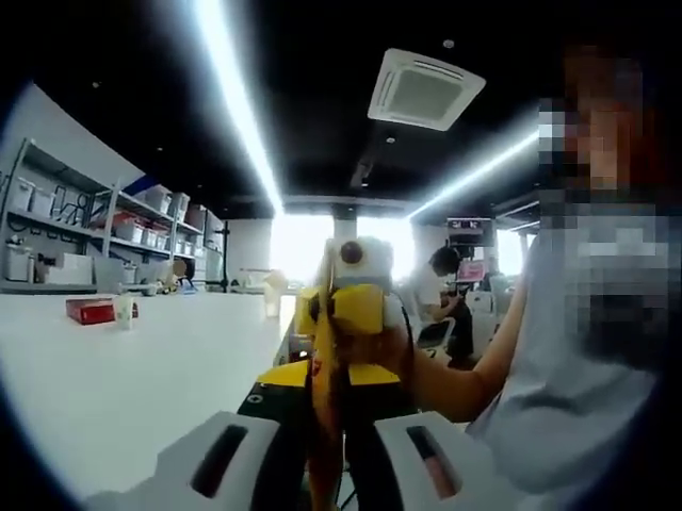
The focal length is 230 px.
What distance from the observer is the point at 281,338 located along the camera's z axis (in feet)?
1.86

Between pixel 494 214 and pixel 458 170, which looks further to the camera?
pixel 494 214

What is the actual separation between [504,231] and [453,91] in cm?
465.7

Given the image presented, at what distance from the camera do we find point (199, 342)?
0.44m

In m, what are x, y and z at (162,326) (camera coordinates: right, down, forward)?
(-0.514, 0.199, 0.500)

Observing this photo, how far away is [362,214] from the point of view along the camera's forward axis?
5397mm

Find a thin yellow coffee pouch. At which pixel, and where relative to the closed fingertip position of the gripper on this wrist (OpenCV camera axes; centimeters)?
[324, 367], offset (-0.3, -0.4, -3.5)

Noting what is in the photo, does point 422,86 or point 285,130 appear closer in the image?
point 422,86

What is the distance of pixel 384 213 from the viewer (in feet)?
17.47

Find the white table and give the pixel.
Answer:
(128,374)

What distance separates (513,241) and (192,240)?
755.2cm

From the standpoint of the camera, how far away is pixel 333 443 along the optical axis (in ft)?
0.23

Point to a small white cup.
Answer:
(124, 310)

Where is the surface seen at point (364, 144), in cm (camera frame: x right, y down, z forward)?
(39.6, -159.3, 284.1)

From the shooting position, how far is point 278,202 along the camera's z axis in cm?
476.7

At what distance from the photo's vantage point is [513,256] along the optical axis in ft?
14.55

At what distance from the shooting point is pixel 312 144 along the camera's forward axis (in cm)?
286.4

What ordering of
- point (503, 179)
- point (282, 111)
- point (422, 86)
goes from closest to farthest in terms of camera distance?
point (422, 86) < point (282, 111) < point (503, 179)

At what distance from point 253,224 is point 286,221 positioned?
2.713 ft

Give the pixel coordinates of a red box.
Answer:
(87, 310)

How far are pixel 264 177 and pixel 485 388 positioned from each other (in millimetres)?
3854
